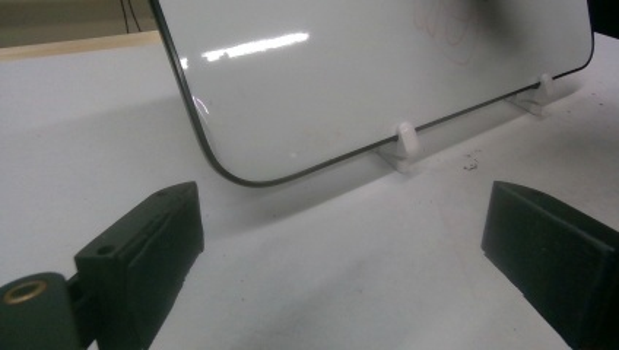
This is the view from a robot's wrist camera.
- Which of the point at (x=244, y=25) and the point at (x=546, y=22) is at the greater distance from the camera?
- I'd go with the point at (x=546, y=22).
- How far is the point at (x=317, y=212) from where the picture was taken (mm)?
- Its depth is about 192mm.
- Could you estimate how far the point at (x=501, y=305) is from the camera (mm)?
- Somewhere near 156mm.
- Does the point at (x=483, y=41) or the point at (x=241, y=293) sit farther from the camera?
- Farther: the point at (x=483, y=41)
- From the point at (x=241, y=293), how far is the point at (x=244, y=25) (mm)?
- 136mm
- How far back from the lens is the point at (x=64, y=220) (mm)?
- 176mm or so.
